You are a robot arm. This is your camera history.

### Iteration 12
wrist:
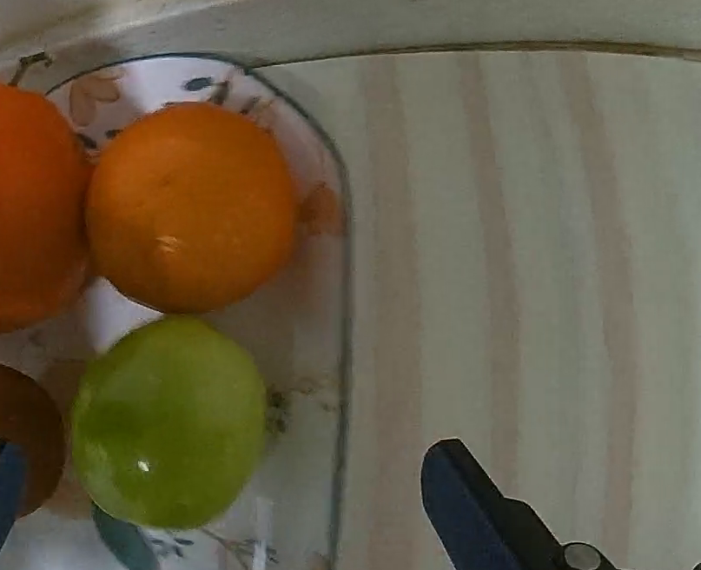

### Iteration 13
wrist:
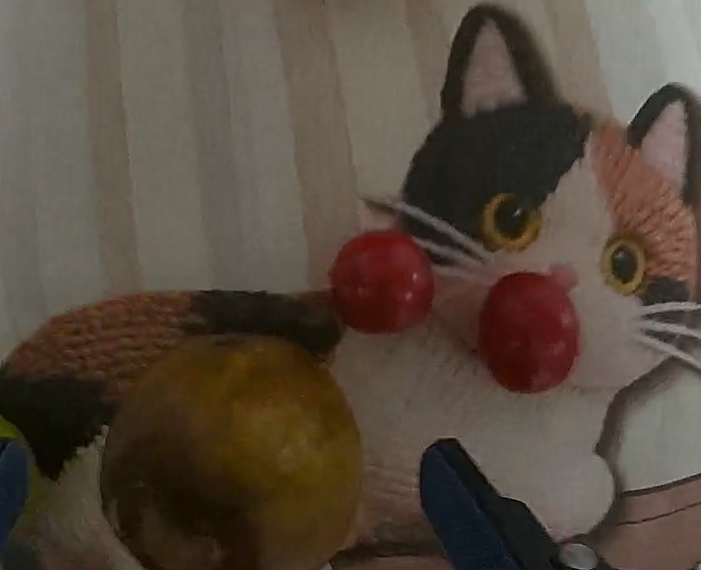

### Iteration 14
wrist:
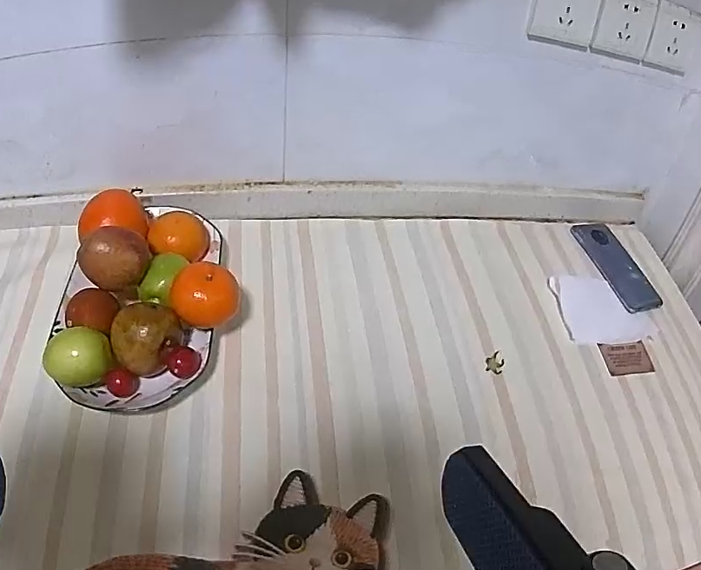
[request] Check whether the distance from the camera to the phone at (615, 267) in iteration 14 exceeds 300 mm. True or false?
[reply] true
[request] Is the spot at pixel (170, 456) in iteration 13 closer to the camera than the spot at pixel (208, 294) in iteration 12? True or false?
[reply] true
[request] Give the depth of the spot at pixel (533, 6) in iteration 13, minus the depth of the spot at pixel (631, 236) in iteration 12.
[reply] -36 mm
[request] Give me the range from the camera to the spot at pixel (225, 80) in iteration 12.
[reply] 176 mm
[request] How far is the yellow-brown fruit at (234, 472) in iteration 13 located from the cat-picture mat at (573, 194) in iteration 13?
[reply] 118 mm
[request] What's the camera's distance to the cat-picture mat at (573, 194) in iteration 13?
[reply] 147 mm
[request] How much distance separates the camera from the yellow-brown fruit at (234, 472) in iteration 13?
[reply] 98 mm
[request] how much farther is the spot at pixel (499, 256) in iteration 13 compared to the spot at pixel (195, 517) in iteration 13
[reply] 52 mm
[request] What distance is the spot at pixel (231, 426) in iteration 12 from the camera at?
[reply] 135 mm
